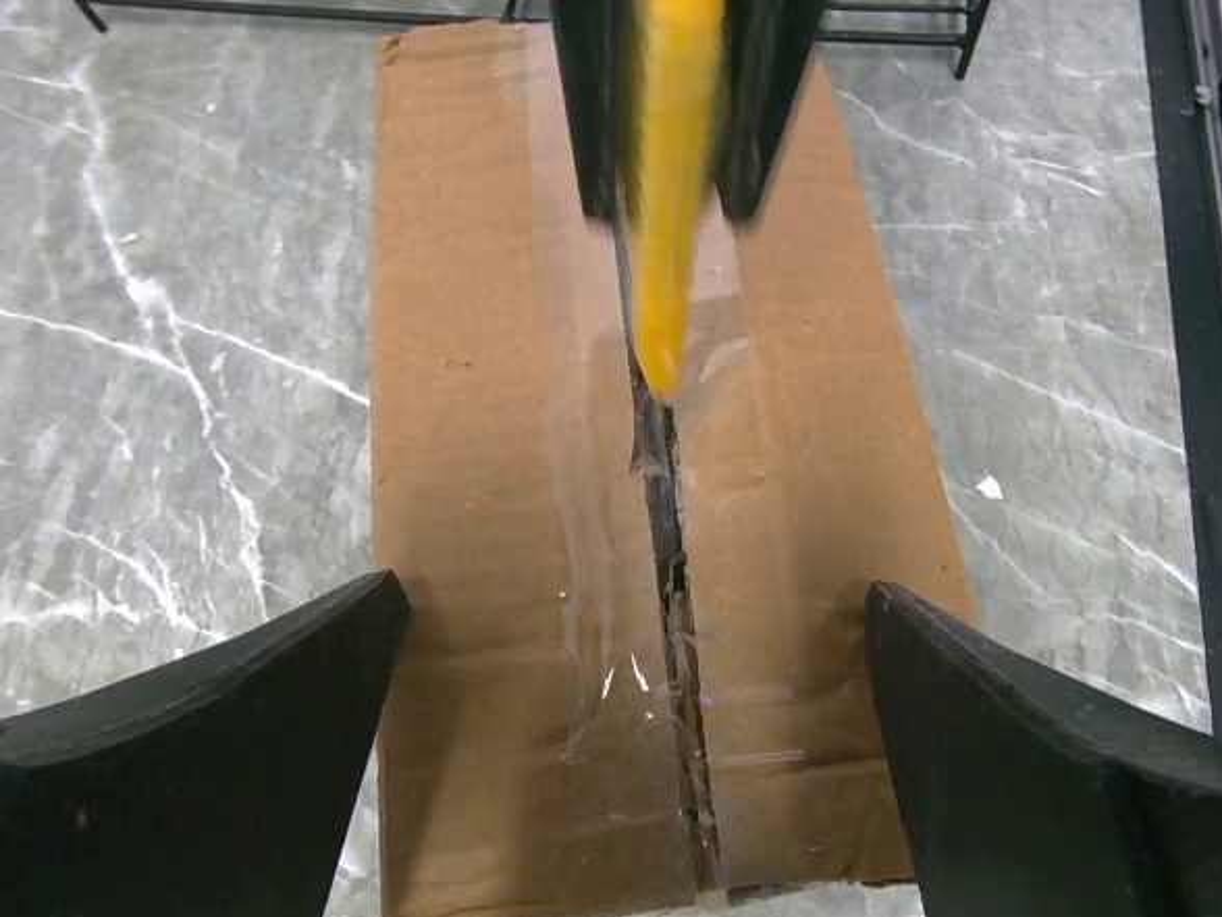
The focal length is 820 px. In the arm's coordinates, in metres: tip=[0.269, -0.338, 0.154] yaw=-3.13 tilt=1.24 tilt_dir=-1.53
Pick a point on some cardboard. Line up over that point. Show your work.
Cardboard: at (543, 801)
Going straight down, the gripper lands at: (631, 603)
Gap right in the image ≈ -0.014 m
Gap up in the image ≈ -0.035 m
Image right, in the arm's axes = (cos(yaw), sin(yaw)) = (cos(-3.13), sin(-3.13)) = (-1.000, -0.012)
Image up, in the arm's axes = (-sin(yaw), cos(yaw)) = (0.012, -1.000)
Move = gap right × image right + gap up × image up = -0.014 × (-1.000, -0.012) + (-0.035) × (0.012, -1.000) = (0.014, 0.035) m
New position = tip + move = (0.269, -0.338) + (0.014, 0.035) = (0.283, -0.303) m
Distance to move = √(0.014² + 0.035²) = 0.038 m
Lined up already (within 0.02 m)? 0.038 ≥ 0.02, so no
